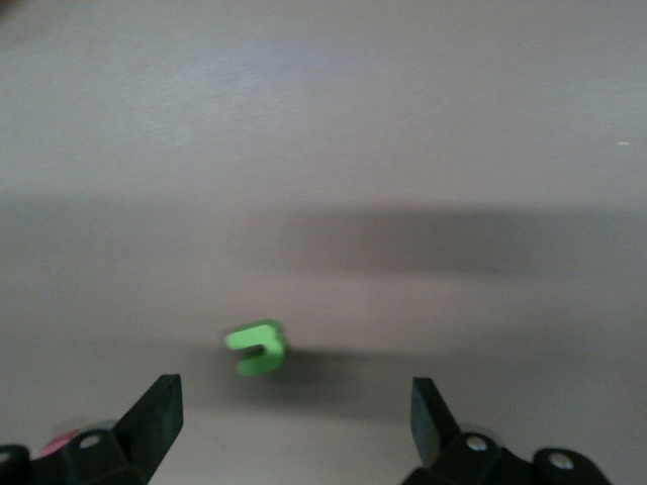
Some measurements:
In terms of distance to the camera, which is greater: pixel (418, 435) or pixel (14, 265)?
Pixel (14, 265)
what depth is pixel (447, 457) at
9.9 cm
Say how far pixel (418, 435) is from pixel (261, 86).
15.2 cm
